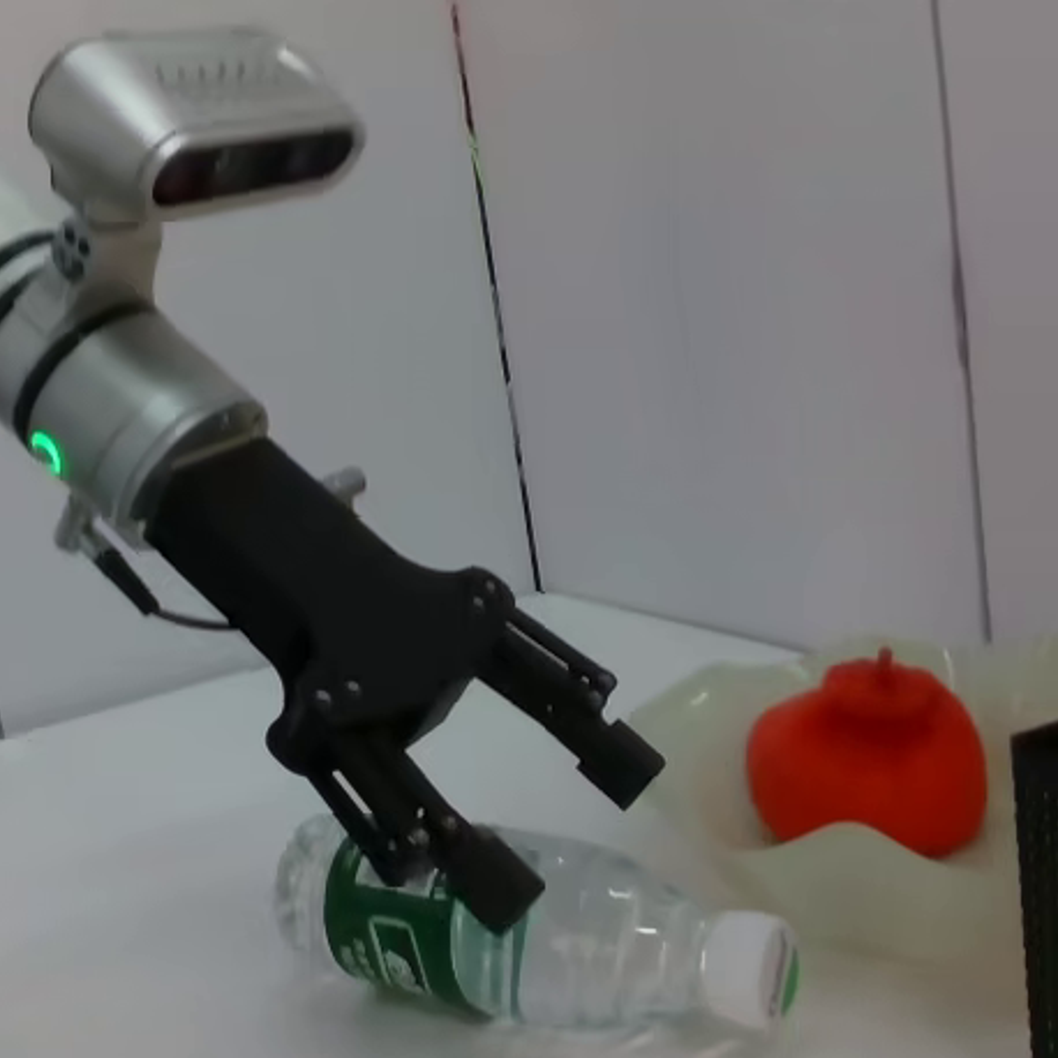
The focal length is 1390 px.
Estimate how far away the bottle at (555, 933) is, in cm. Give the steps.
Actual span ≈ 17.8 cm
Opposite edges: (275, 887), (797, 974)
Span in the image = √((797 - 275)² + (974 - 887)²) = 529 px
Distance from the camera = focal length · actual span / span in the image = 1390 · 17.8 / 529 = 46.8 cm
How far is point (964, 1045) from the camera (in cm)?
41.8
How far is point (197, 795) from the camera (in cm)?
74.4
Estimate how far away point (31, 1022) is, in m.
0.529
